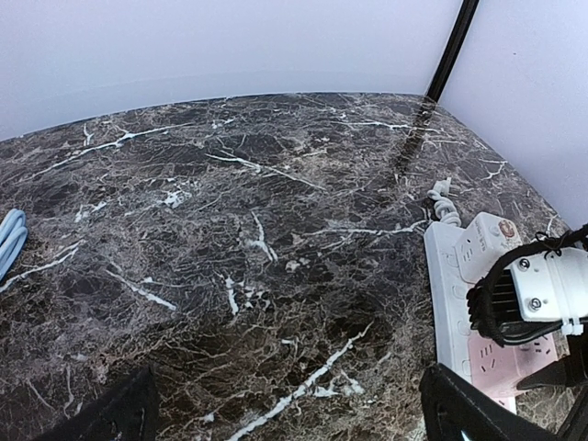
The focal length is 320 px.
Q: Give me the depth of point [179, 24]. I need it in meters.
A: 0.434m.
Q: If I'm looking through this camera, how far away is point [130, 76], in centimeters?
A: 46.1cm.
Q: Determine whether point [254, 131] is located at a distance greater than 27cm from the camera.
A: Yes.
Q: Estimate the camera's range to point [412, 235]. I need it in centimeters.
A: 38.0cm.
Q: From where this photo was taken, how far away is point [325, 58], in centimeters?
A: 60.5cm.
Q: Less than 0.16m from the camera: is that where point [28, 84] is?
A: No.
